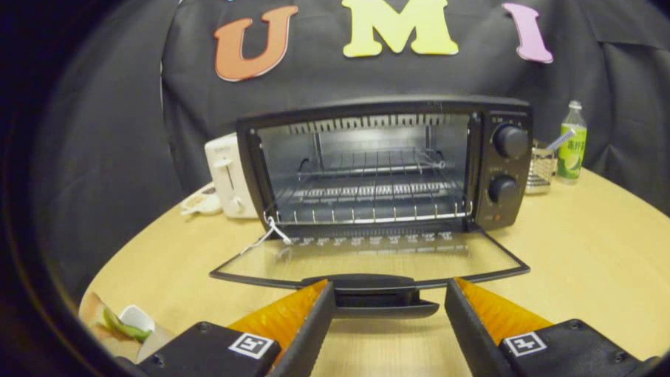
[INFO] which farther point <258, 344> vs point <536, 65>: point <536, 65>
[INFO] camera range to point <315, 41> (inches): 24.3
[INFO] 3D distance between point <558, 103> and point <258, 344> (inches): 38.1
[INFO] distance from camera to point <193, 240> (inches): 15.7
